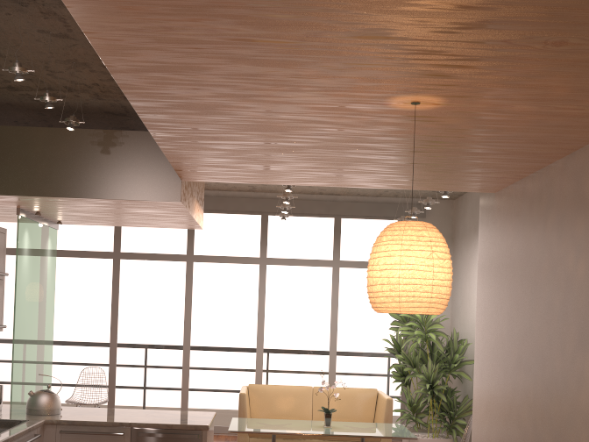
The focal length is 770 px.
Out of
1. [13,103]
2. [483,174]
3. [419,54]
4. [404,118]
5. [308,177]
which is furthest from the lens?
[13,103]

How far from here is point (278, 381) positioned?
1059 centimetres

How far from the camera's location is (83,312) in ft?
34.8

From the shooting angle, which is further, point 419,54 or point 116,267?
point 116,267

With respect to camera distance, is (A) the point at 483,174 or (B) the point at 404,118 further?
(A) the point at 483,174

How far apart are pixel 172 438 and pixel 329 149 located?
2362 mm

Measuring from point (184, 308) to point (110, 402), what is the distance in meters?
1.66

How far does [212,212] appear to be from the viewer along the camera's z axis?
10830mm

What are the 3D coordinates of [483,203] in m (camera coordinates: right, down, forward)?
(1.64, -0.15, 6.84)

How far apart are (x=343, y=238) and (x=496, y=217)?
456 centimetres

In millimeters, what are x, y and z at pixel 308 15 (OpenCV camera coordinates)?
(47, -716, 2816)

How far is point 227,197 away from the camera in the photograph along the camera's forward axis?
35.5 feet

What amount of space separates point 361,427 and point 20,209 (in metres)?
4.05

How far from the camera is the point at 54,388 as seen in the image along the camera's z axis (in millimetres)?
10477

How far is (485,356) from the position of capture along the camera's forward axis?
6.47 meters

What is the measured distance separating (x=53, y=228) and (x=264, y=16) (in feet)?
20.0

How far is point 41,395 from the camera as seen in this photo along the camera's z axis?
5705mm

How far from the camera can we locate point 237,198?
1083 centimetres

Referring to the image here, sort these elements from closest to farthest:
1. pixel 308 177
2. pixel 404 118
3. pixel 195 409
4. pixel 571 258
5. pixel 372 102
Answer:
pixel 372 102
pixel 404 118
pixel 571 258
pixel 308 177
pixel 195 409

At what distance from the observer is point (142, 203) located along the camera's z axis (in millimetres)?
6538

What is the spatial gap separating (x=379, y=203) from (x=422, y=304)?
291 inches

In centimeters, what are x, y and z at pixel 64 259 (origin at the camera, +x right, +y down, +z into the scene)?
(-320, 53, 1069)

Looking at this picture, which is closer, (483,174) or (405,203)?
(483,174)
